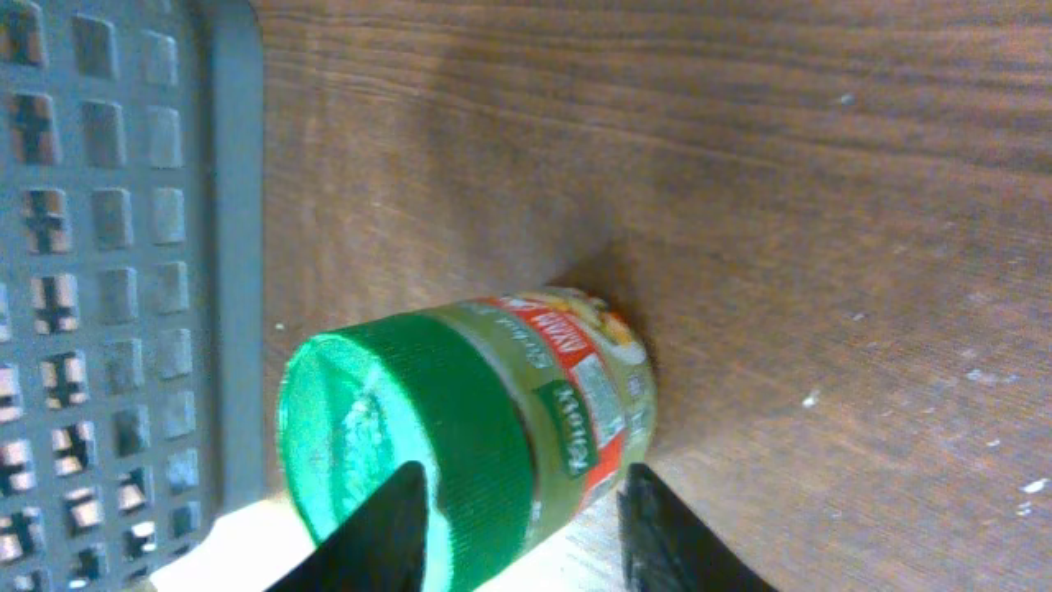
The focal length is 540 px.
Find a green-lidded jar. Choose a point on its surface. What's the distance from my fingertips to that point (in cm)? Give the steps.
Where the fingertips would meet: at (520, 490), depth ≈ 9.5 cm
Green-lidded jar: at (490, 387), depth ≈ 10.9 cm
Forward = object depth − fingertip depth = 10.9 − 9.5 = 1.4 cm
Right of the fingertips ≈ -0.6 cm
Down from the fingertips ≈ -1.6 cm
Total distance = √(forward² + right² + down²) = √(1.4² + (-0.6)² + (-1.6)²) = 2.2 cm
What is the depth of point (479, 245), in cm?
19.9
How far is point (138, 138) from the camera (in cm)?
24.1
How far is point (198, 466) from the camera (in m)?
0.313
